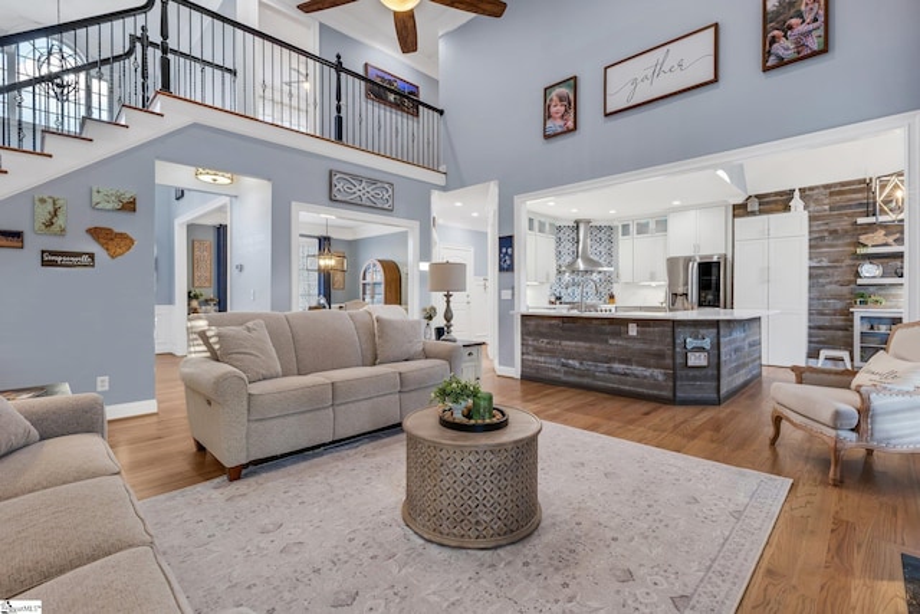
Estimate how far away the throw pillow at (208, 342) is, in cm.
287.9
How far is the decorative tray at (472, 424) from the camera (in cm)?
196.8
